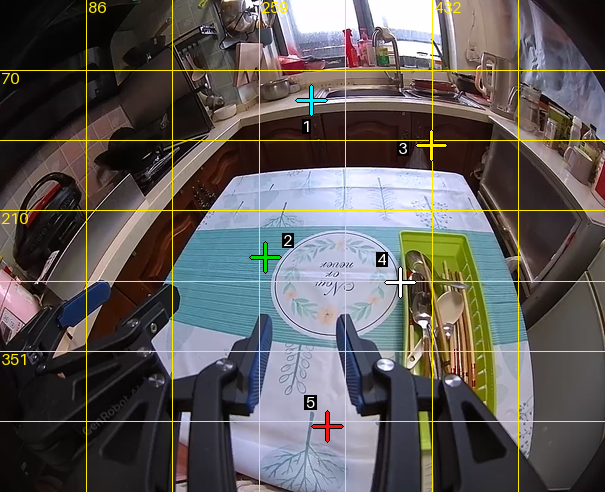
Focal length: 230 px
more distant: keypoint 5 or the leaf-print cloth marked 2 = the leaf-print cloth marked 2
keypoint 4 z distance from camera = 0.327 m
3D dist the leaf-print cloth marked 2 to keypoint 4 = 0.234 m
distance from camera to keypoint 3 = 0.767 m
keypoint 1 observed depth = 0.832 m
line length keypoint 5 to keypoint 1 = 1.080 m
